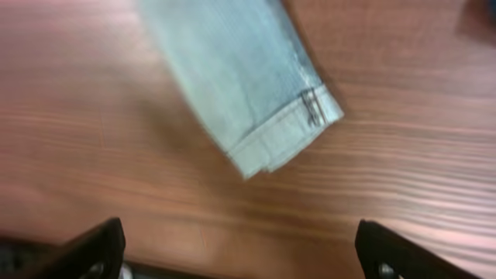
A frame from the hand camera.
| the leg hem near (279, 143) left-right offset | 1.4 inches right |
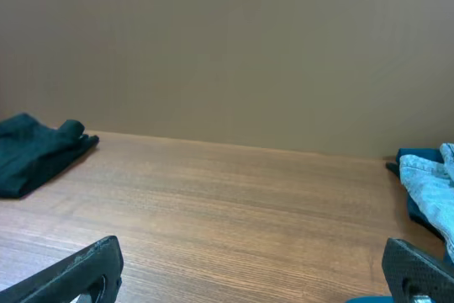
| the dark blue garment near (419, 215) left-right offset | 9.2 inches right |
